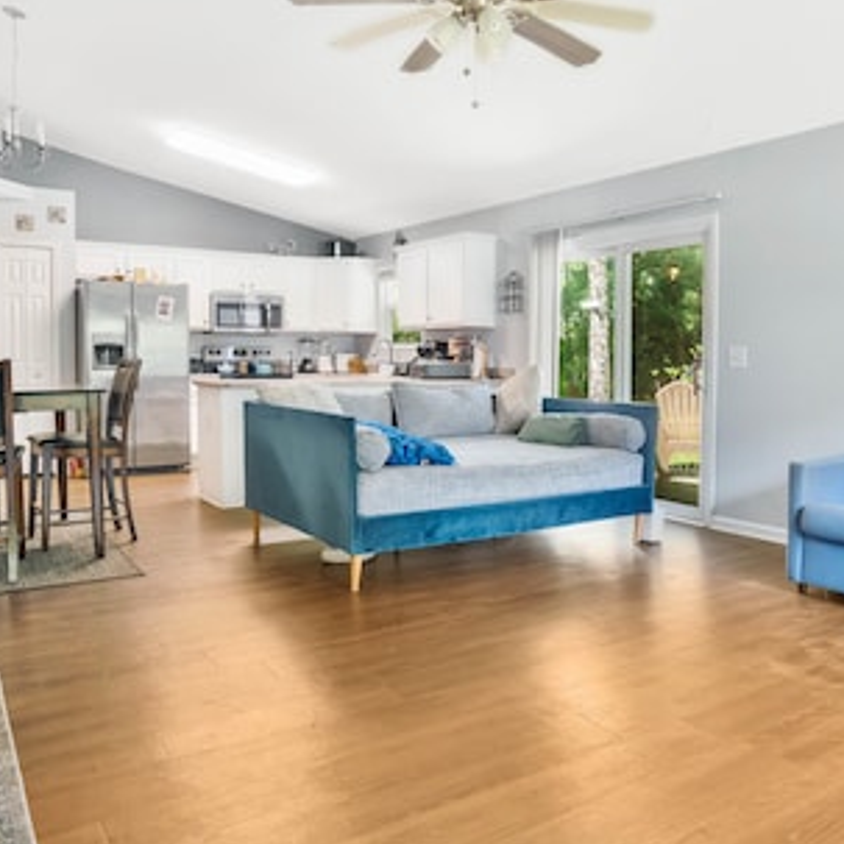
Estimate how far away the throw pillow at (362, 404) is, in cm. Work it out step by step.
Endpoints: (338, 404), (392, 404)
Actual size ≈ 34.0 cm
Size in pixels = 392 - 338 = 54 px
Focal length ≈ 830 px
Distance = focal length * actual size / size in pixels = 830 * 34.0 / 54 = 522.6 cm
